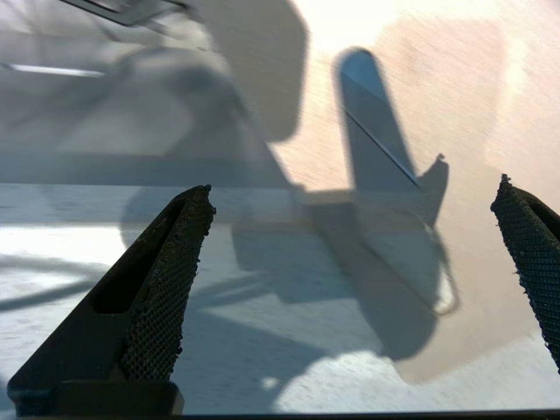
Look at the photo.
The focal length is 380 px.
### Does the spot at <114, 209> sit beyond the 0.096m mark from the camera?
yes

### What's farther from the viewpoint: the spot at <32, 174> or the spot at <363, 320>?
the spot at <32, 174>

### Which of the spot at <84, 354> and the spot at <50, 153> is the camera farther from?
the spot at <50, 153>

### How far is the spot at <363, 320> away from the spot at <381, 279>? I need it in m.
0.029m

